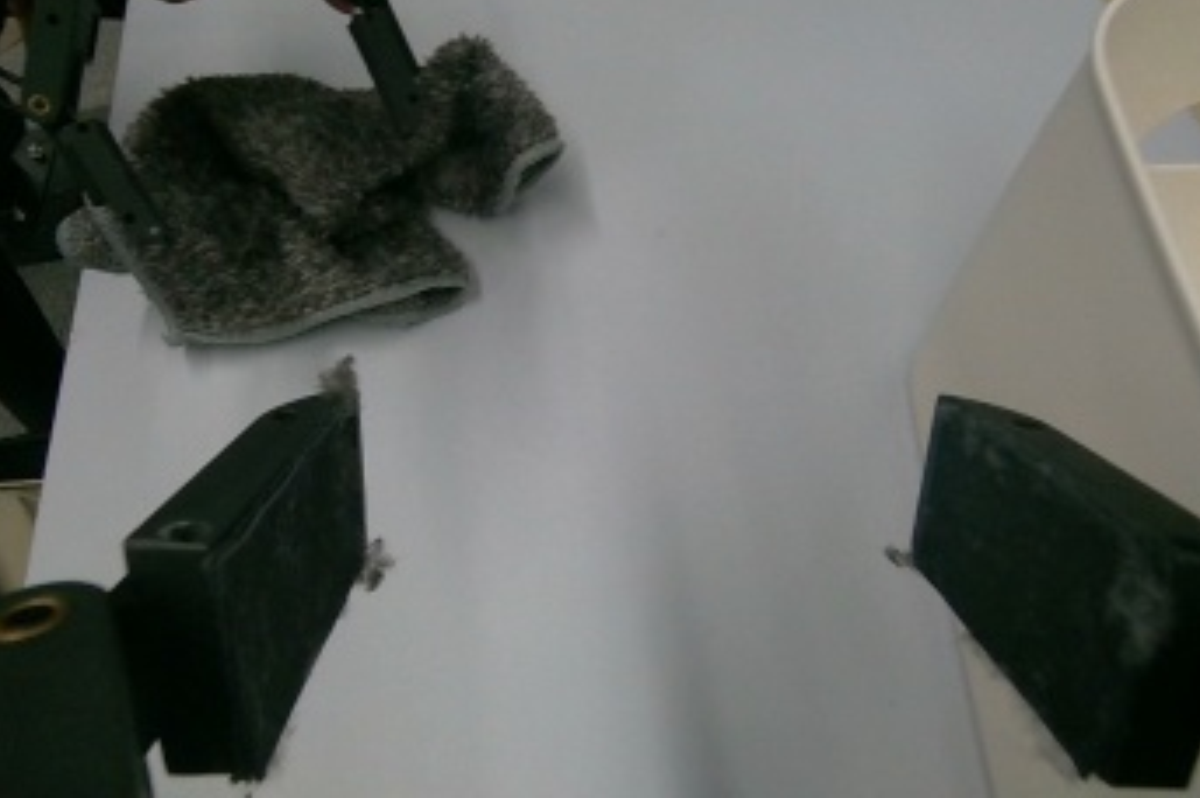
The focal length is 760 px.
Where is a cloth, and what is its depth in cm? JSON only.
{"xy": [299, 222], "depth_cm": 29.2}
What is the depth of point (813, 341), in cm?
29.5
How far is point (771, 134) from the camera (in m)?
0.347
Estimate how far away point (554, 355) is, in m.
0.300
